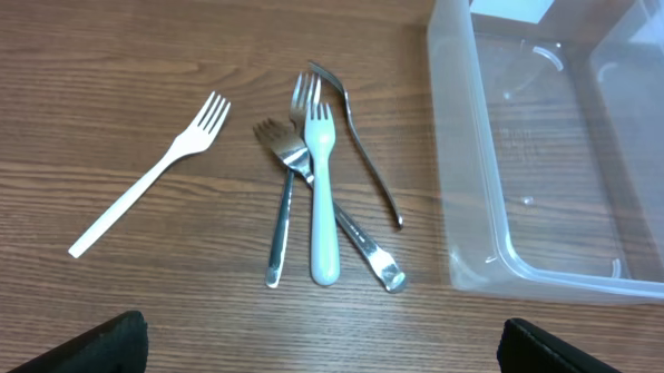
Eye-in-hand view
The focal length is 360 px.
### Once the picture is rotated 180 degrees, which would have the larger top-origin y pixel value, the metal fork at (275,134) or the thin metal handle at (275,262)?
The metal fork

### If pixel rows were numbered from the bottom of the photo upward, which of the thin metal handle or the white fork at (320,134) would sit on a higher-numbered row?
The white fork

